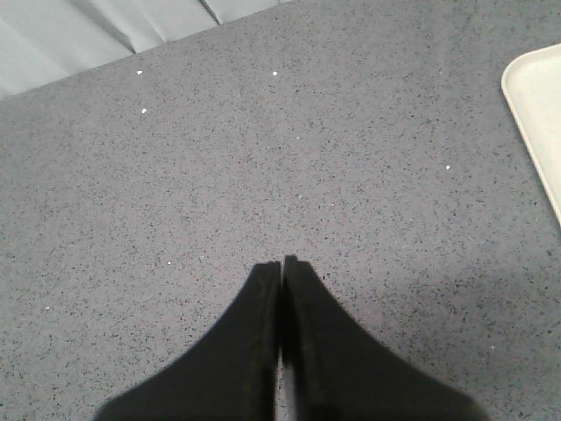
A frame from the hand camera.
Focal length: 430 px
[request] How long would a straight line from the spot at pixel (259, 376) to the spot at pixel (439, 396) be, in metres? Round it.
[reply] 0.03 m.
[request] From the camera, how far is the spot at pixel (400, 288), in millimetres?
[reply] 367 mm.
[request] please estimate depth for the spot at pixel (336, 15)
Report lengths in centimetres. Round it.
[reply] 54 cm.
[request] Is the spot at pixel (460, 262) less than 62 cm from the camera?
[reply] Yes.
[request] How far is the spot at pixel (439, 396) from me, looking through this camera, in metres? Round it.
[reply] 0.06 m.
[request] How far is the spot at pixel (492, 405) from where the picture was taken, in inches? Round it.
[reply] 12 in.
